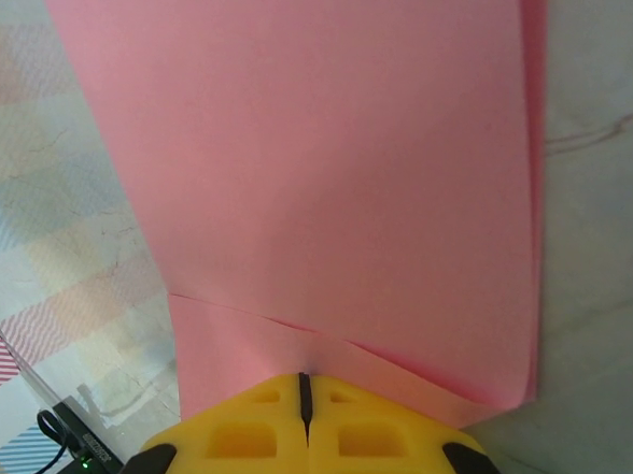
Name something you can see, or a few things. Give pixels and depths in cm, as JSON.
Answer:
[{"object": "paper", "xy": [328, 172], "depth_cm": 6.3}]

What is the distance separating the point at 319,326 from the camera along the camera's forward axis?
8.3cm

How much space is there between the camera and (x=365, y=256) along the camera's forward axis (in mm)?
67

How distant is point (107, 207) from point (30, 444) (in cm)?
65.4

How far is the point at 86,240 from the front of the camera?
0.489 feet

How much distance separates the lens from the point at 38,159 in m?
0.14

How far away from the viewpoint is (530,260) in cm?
5.0

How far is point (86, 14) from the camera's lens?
8.6cm

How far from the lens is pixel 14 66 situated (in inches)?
4.80

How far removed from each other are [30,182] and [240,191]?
0.13 metres

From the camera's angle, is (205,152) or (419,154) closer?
(419,154)

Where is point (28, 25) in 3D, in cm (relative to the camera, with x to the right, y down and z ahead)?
(-7.4, -5.4, 10.5)

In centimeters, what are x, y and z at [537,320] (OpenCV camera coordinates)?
(2.7, 1.0, 5.3)

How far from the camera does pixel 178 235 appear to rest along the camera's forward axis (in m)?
0.10

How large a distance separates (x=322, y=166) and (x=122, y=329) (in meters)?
0.14

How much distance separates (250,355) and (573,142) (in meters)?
0.08

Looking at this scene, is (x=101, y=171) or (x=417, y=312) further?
(x=101, y=171)

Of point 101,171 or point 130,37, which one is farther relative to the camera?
point 101,171
